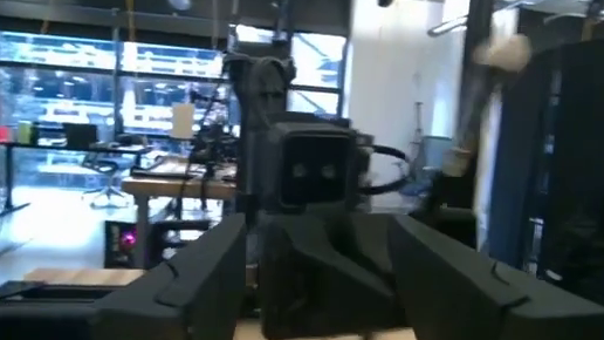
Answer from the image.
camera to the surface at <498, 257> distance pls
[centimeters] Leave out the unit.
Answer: 276.2
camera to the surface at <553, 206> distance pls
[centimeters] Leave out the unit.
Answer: 237.7
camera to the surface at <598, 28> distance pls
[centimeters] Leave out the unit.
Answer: 454.0
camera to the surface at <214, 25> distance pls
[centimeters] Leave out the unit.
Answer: 407.3
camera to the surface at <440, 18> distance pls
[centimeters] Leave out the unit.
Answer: 403.8
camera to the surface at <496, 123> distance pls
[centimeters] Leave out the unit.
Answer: 290.1
